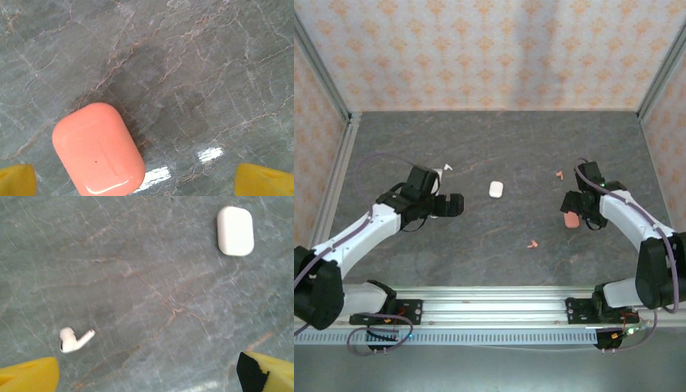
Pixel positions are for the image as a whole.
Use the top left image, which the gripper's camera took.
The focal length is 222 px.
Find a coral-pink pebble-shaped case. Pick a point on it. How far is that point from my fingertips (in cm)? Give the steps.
Where the fingertips would meet: at (134, 173), depth ≈ 9.3 cm
Coral-pink pebble-shaped case: at (99, 152), depth ≈ 12.8 cm
Ahead = object depth − fingertip depth = 12.8 − 9.3 = 3.5 cm
Right of the fingertips ≈ -2.1 cm
Down from the fingertips ≈ 0.1 cm
Total distance = √(ahead² + right² + down²) = √(3.5² + (-2.1)² + 0.1²) = 4.1 cm
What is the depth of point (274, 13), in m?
0.134
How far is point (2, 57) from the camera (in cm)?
14.2
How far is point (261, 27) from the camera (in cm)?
13.5
